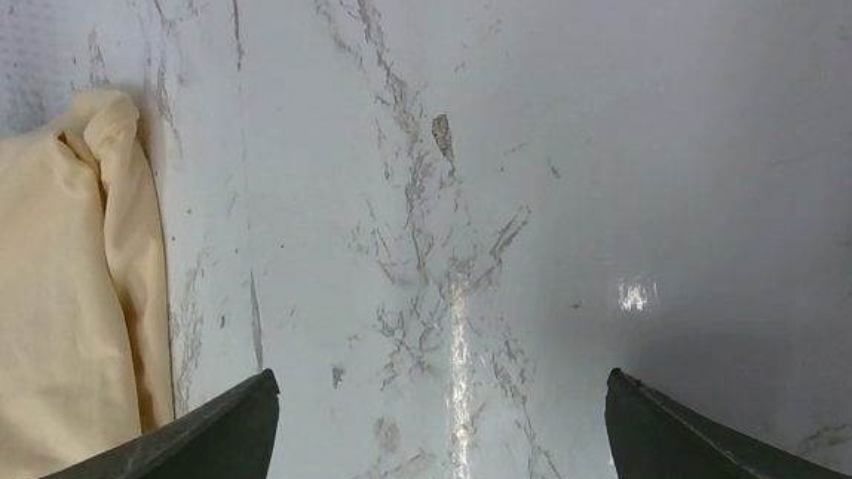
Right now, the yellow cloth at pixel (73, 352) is 24.4 centimeters from the gripper tips.
